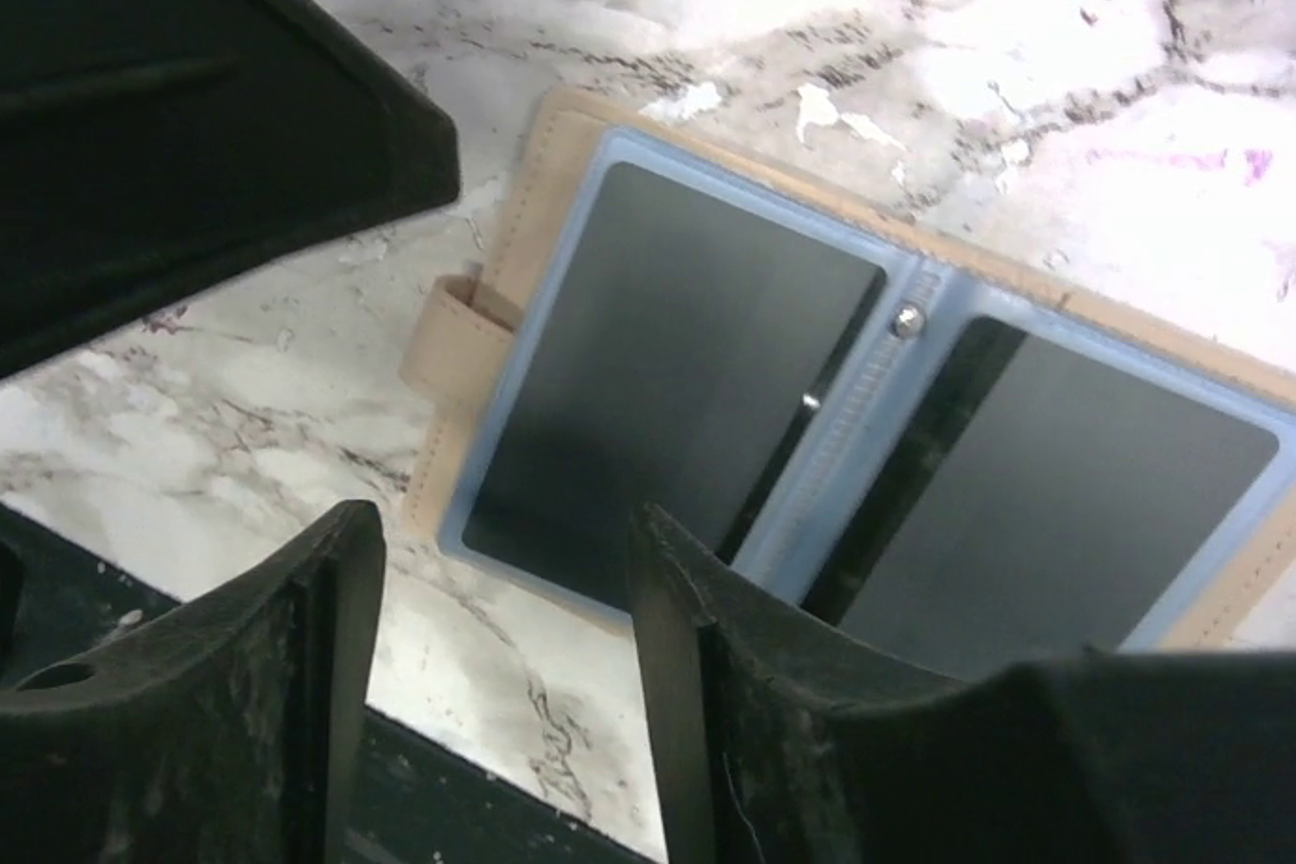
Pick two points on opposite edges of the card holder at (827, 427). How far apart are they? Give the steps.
True size ≈ 16.9 cm
Edge pixels: (430, 291), (1253, 600)
Size in the image = √((1253 − 430)² + (600 − 291)²) = 879 px
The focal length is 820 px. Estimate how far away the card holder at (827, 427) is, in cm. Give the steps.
Distance = focal length × true size / size in the image = 820 × 16.9 / 879 = 15.8 cm
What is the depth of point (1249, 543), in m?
0.15
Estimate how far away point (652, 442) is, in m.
0.16
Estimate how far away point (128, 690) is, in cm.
6.7
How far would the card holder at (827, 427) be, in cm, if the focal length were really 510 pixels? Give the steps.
Distance = focal length × true size / size in the image = 510 × 16.9 / 879 = 9.8 cm
